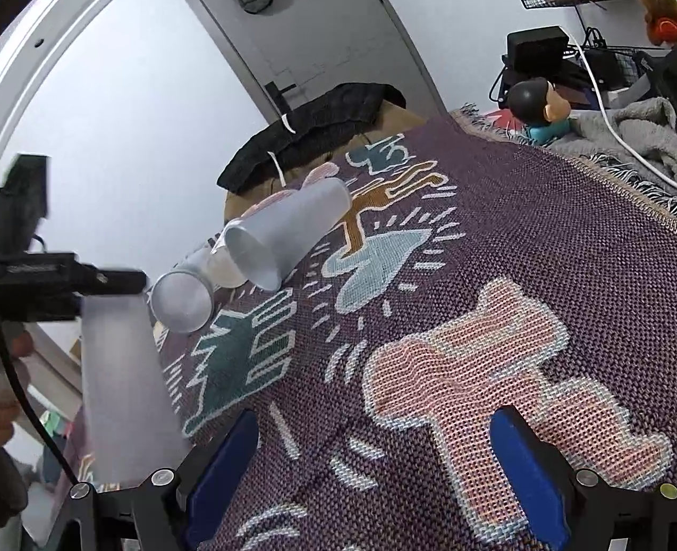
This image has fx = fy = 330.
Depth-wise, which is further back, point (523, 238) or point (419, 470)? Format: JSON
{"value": "point (523, 238)"}
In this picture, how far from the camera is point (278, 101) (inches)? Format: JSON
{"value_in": 60.8}
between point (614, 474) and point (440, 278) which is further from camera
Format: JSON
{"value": "point (440, 278)"}
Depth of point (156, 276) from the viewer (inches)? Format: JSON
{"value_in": 77.0}
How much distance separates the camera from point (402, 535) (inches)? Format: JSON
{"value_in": 4.0}
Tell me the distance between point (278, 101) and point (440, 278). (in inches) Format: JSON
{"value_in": 65.7}
